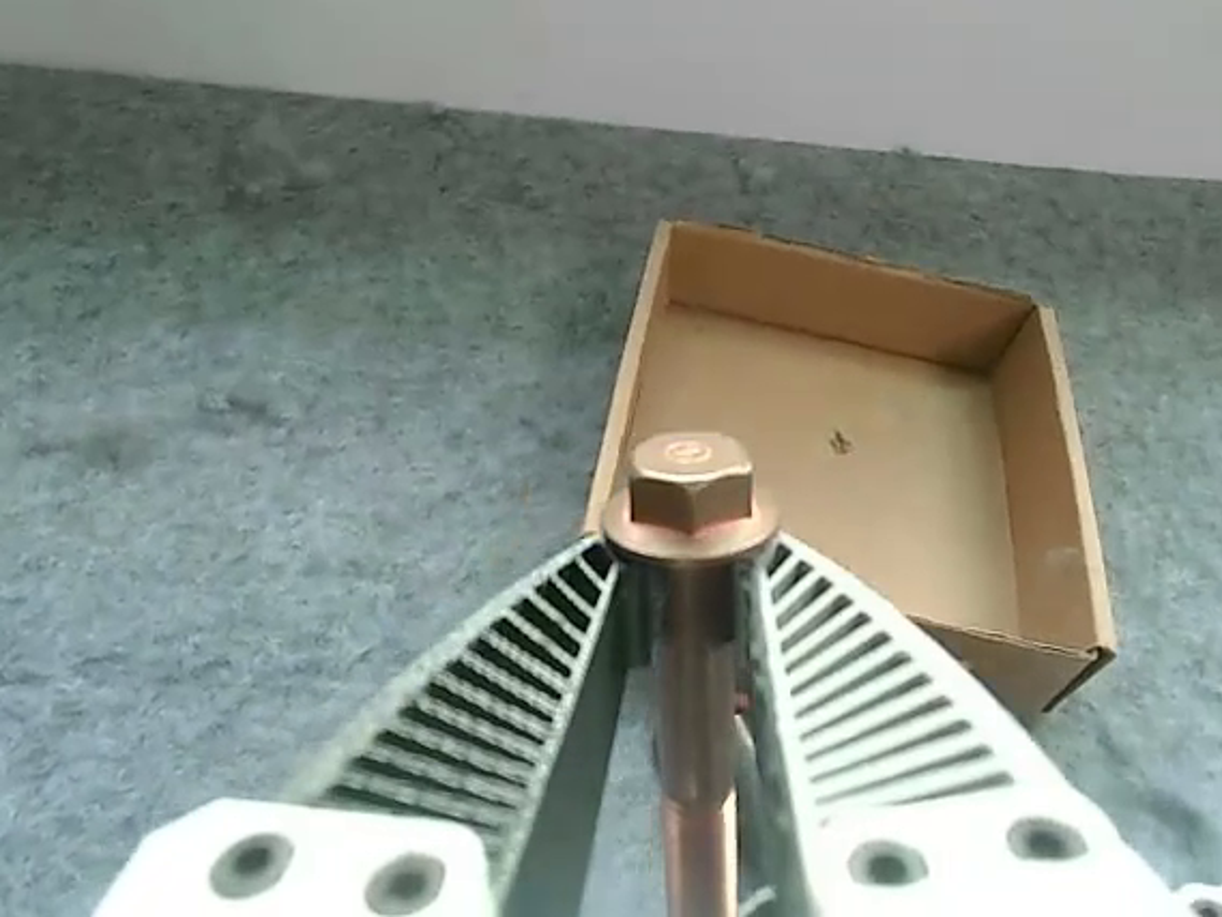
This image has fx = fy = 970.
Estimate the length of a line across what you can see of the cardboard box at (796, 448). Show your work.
True size ~ 15.6 cm
Endpoints: (610, 402), (1096, 523)
Apparent size = sqrt((1096 - 610)**2 + (523 - 402)**2) = 501 px
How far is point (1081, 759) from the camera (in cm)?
28.9
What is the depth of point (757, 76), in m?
0.480
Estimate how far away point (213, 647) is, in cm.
26.7
